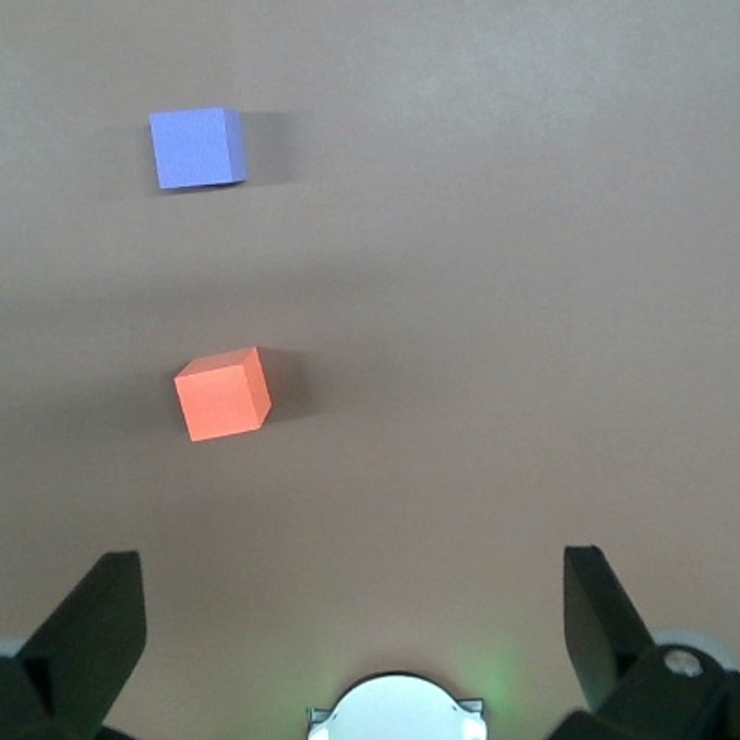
Answer: to be horizontally centred in the photo, the sky-blue block near (x=198, y=141) moves right.
Toward the sky-blue block near (x=198, y=141), the orange block near (x=222, y=390) needs a camera-frame move of 0.8 cm left, 20.5 cm up and 4.5 cm back.
